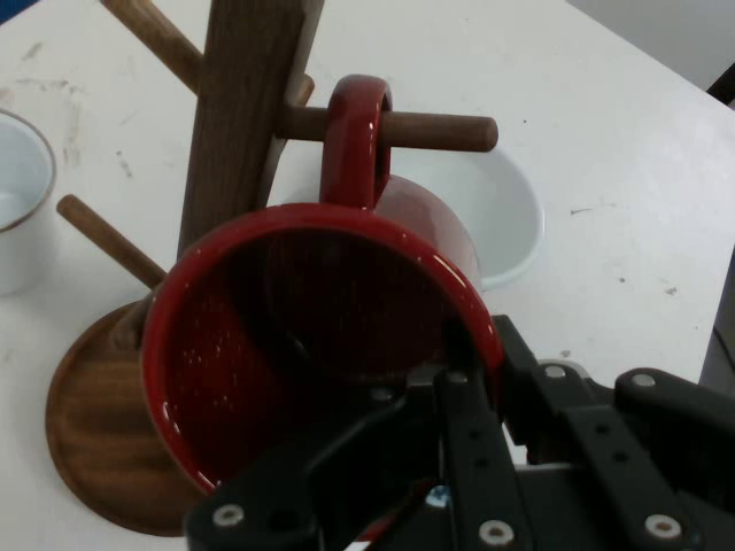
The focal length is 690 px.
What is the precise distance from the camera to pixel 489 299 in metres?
0.531

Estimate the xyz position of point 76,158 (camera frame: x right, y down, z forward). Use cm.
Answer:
(-19.7, -7.8, 47.4)

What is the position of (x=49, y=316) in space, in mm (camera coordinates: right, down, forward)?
(-189, 25, 418)

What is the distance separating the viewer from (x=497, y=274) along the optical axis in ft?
1.490

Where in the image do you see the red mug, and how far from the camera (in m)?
[287,344], 0.246 m

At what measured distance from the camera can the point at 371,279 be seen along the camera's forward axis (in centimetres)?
23.4

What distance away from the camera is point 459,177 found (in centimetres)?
54.1

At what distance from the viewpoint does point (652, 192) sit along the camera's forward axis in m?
0.649

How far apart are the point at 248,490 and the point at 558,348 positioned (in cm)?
44.4

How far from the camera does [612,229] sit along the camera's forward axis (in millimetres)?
609

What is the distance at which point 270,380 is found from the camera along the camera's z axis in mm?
233

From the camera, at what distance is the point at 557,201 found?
1.986 ft

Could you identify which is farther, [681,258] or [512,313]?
[681,258]

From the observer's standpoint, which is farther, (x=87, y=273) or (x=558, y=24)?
(x=558, y=24)

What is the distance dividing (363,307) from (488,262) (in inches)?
10.38

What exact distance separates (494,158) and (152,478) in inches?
12.72

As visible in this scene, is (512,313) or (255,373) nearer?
(255,373)

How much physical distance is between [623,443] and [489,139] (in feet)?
0.284
